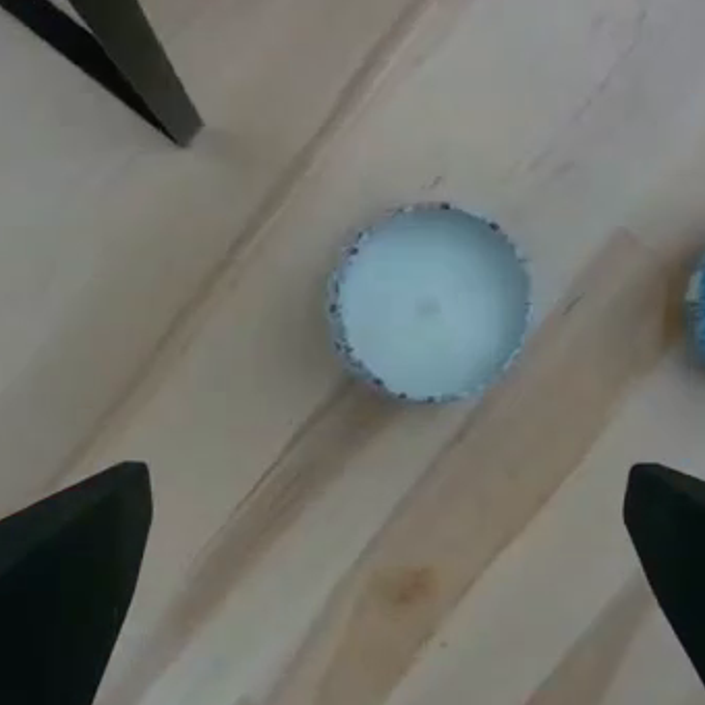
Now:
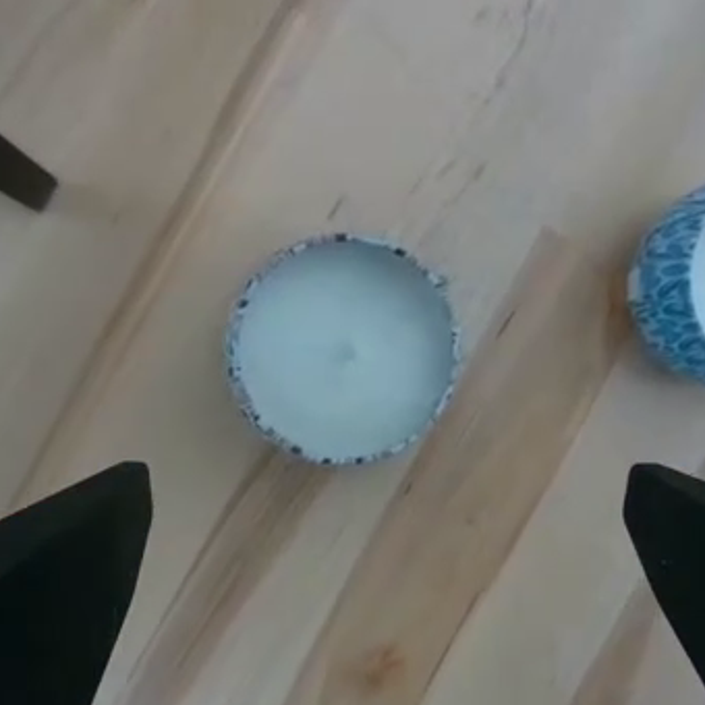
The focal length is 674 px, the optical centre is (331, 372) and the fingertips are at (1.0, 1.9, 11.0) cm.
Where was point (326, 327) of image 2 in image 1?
[418, 283]
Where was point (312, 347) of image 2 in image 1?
[404, 298]
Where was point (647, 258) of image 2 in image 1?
out of view
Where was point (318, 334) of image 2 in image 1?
[410, 288]
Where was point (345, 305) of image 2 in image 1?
[437, 266]
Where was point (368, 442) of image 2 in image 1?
[439, 385]
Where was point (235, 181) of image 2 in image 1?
[354, 143]
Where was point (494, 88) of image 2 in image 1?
[597, 90]
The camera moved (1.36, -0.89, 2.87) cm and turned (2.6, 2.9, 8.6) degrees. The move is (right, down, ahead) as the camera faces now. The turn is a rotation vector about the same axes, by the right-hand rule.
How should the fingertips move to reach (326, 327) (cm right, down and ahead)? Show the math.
Same point in image 1: (418, 283)
Lens distortion: small
Without the rotation = (418, 283) rotated by (-2.6, -2.9, -8.6) degrees = (371, 305)
Shift in x = 371 - 326 = 45 px
Pixels from centre = 371 - 331 = 40 px
Depth = (focal length × move right - pixels from centre × move ahead) / shift = (674 × 1.36 - 40 × 2.87) / 45 = (916.64 - 114.8) / 45 = 801.84 / 45 = 17.8 cm
Right of the camera = (x - centre x) × depth / focal length = (326 - 331) × 17.8 / 674 = -0.1 cm
Down from the camera = (y - centre y) × depth / focal length = (327 - 372) × 17.8 / 674 = -1.2 cm
Offset = (right, down, depth) - fingertips = (-0.1, -1.2, 17.8) - (1.0, 1.9, 11.0) = (-1.1, -3.1, 6.8) cm
If I closed now, would that point be between the fingertips? no
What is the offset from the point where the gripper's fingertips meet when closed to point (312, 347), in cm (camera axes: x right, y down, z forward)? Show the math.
Same point in image 1: (404, 298)
Lens distortion: small
Without the rotation = (404, 298) rotated by (-2.6, -2.9, -8.6) degrees = (360, 321)
Shift in x = 360 - 312 = 48 px
Pixels from centre = 360 - 331 = 29 px
Depth = (focal length × move right - pixels from centre × move ahead) / shift = (674 × 1.36 - 29 × 2.87) / 48 = (916.64 - 83.23) / 48 = 833.41 / 48 = 17.4 cm
Right of the camera = (x - centre x) × depth / focal length = (312 - 331) × 17.4 / 674 = -0.5 cm
Down from the camera = (y - centre y) × depth / focal length = (347 - 372) × 17.4 / 674 = -0.6 cm
Offset = (right, down, depth) - fingertips = (-0.5, -0.6, 17.4) - (1.0, 1.9, 11.0) = (-1.5, -2.5, 6.4) cm
If I closed now, would that point be between the fingertips? no
